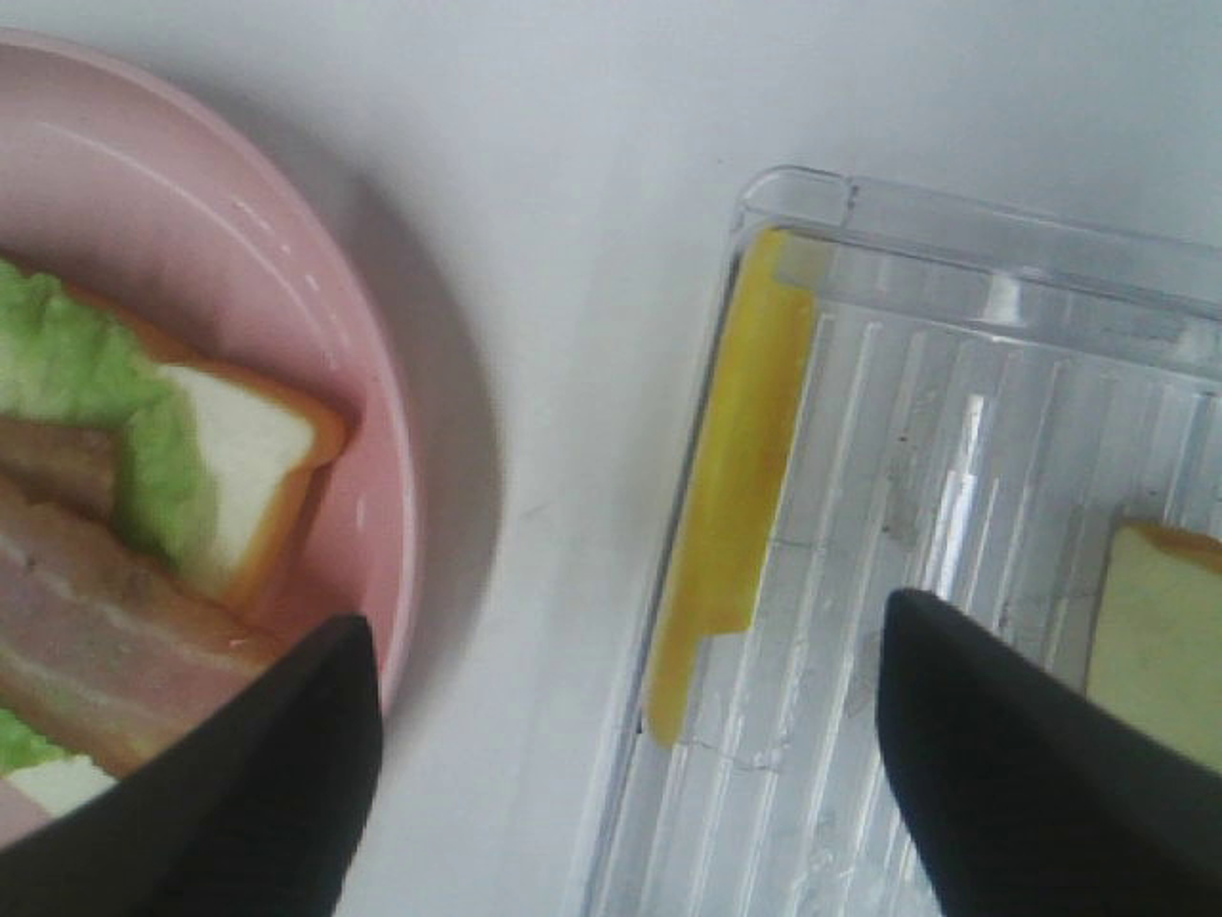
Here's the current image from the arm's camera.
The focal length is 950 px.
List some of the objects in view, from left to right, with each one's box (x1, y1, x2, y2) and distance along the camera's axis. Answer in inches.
1. bacon slice: [0, 476, 283, 776], 7.7 in
2. pink bowl: [0, 29, 420, 705], 8.7 in
3. bacon slice: [0, 416, 118, 520], 7.8 in
4. bread slice: [63, 283, 346, 609], 8.1 in
5. clear plastic container: [588, 168, 1222, 917], 8.8 in
6. bread slice: [1086, 523, 1222, 772], 7.7 in

